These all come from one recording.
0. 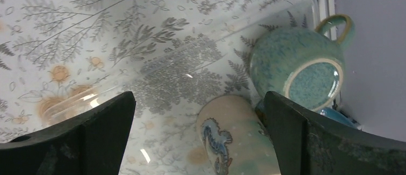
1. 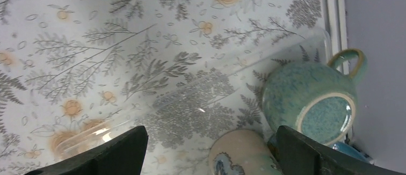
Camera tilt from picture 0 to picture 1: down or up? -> up
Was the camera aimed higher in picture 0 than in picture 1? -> no
